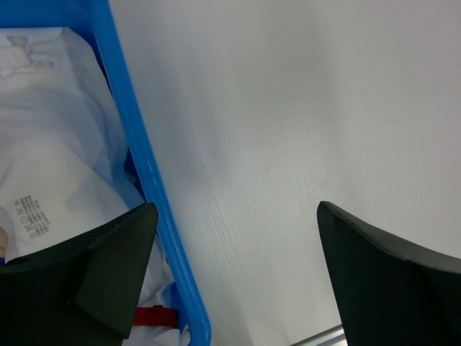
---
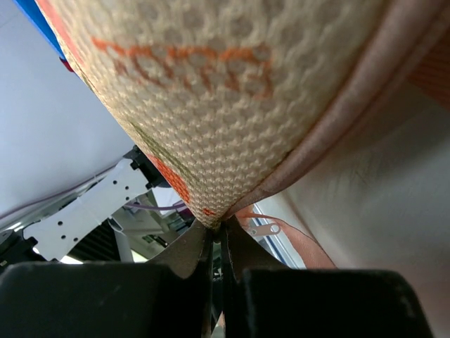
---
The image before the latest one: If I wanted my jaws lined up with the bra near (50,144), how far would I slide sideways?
For the fingers to line up with the bra near (50,144), the hand should shift 0.178 m to the left.
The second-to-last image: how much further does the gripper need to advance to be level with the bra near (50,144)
The bra near (50,144) lies ahead of the gripper tips, along the gripper axis, by 0.111 m.
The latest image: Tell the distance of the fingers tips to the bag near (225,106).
The bag near (225,106) sits 0.094 m from the gripper's fingertips.
